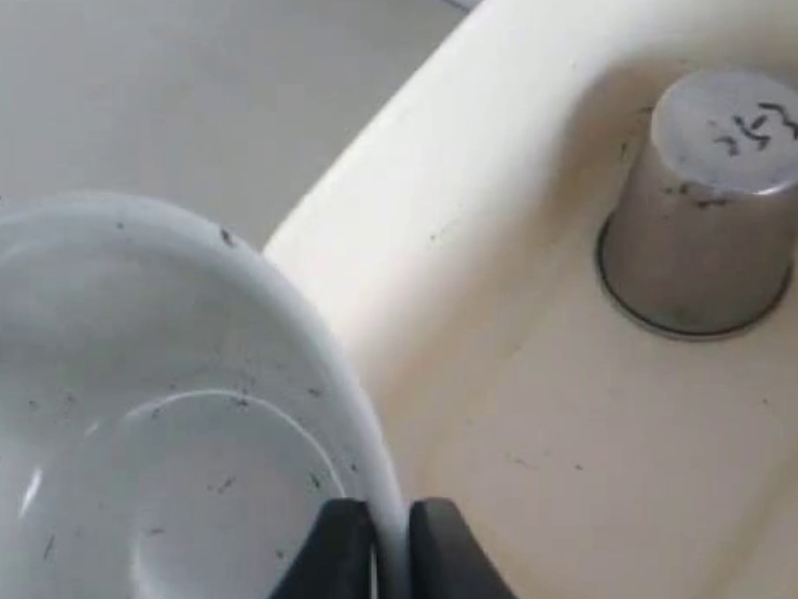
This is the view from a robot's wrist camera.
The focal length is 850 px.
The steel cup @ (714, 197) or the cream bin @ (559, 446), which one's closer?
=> The steel cup.
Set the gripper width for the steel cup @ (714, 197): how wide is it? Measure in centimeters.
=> 6.3 centimeters.
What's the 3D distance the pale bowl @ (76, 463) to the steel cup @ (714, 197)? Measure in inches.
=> 8.6 inches.
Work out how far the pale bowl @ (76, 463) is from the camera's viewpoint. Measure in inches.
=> 6.3 inches.
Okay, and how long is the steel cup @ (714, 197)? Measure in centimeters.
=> 10.0 centimeters.
